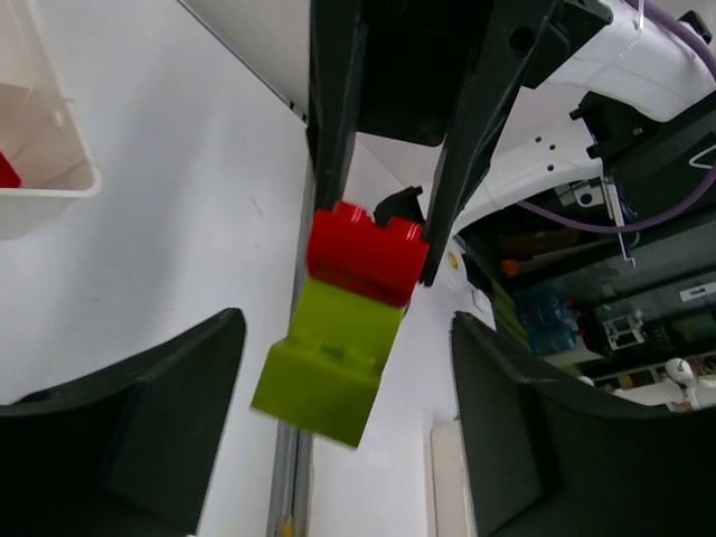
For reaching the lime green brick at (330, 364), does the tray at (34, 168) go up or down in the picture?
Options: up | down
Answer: down
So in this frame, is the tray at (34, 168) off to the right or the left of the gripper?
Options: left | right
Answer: left
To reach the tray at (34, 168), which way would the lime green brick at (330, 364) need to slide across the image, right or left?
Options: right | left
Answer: left
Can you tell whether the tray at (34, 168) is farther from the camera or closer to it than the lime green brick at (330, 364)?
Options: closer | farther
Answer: farther
